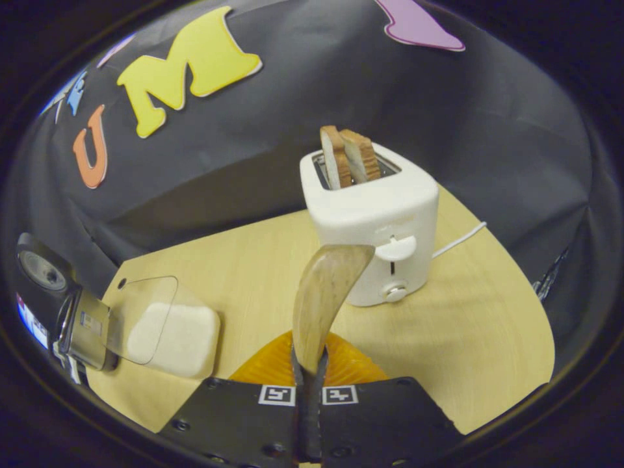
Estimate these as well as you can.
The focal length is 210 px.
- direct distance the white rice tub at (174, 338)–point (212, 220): 395 millimeters.
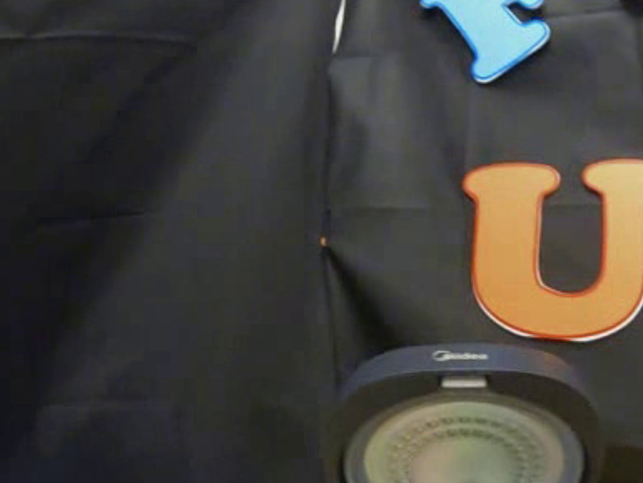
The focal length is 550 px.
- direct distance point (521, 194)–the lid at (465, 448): 522 millimeters.
